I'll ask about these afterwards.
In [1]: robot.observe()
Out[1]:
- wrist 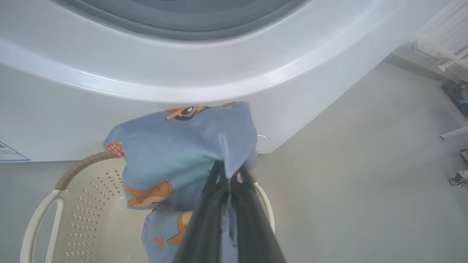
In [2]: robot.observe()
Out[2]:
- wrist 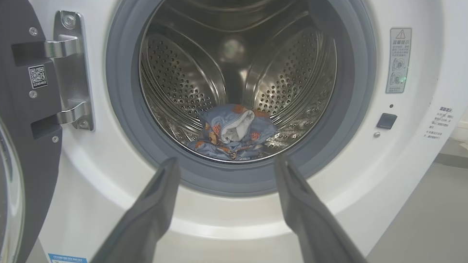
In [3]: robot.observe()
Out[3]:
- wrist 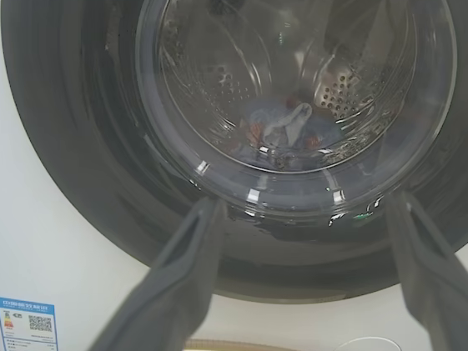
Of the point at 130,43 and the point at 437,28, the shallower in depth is the point at 437,28.
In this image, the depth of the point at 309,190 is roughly 44.2 cm.
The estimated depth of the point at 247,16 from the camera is 37.2 cm.
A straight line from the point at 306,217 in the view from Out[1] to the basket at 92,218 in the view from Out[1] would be 46.6 cm long.
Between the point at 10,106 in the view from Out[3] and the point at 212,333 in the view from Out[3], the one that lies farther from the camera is the point at 212,333 in the view from Out[3].
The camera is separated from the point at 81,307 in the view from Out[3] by 54.6 cm.
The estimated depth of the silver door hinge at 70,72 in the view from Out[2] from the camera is 24.8 cm.
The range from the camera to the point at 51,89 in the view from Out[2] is 22.9 cm.
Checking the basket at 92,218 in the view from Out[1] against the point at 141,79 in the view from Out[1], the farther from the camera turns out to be the basket at 92,218 in the view from Out[1].
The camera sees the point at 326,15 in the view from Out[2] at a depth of 26.5 cm.
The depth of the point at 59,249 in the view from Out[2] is 40.4 cm.
